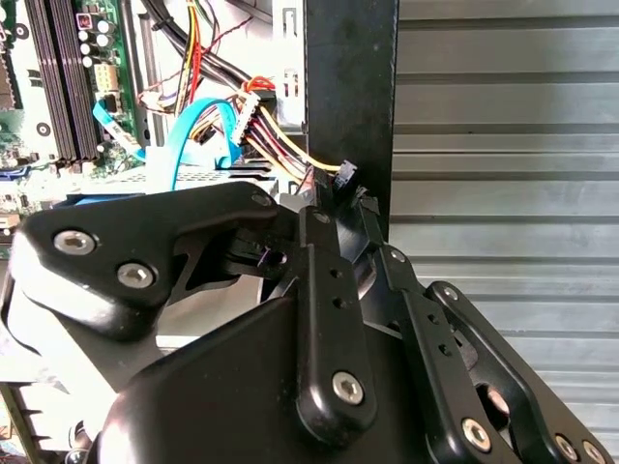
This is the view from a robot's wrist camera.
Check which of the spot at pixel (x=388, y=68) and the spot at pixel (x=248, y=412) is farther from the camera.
spot at pixel (x=388, y=68)
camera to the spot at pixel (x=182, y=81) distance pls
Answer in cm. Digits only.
25.6
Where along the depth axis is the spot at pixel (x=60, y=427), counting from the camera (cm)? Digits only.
46.4
